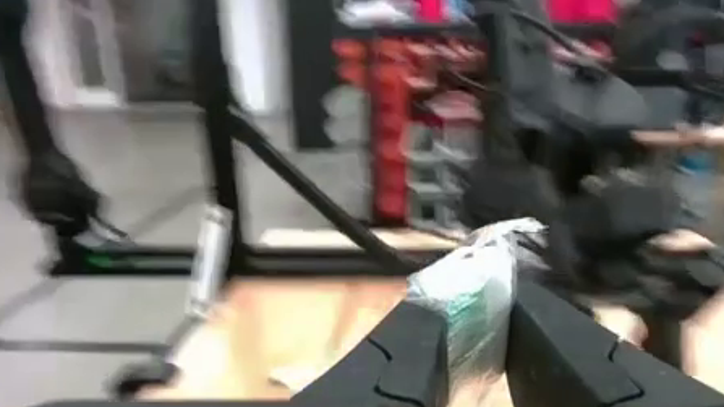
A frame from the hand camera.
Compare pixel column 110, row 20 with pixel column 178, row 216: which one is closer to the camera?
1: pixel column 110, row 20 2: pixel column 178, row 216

2

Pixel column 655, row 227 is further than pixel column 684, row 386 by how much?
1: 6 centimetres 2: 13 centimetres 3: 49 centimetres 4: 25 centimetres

4

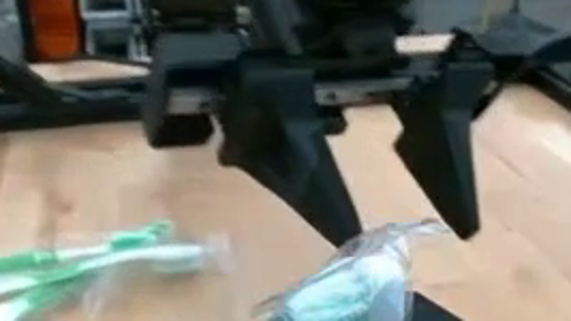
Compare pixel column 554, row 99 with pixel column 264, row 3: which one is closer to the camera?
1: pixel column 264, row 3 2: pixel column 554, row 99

1

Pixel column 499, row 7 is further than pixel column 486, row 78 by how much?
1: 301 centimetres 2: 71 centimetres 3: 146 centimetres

1

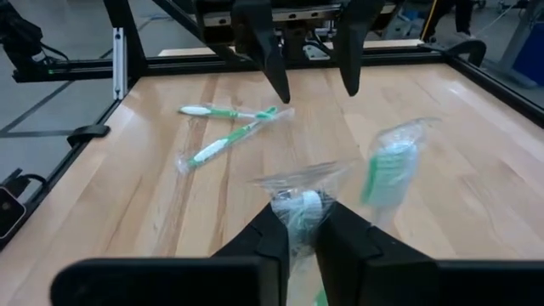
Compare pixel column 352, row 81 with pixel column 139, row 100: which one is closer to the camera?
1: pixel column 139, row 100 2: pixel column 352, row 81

2

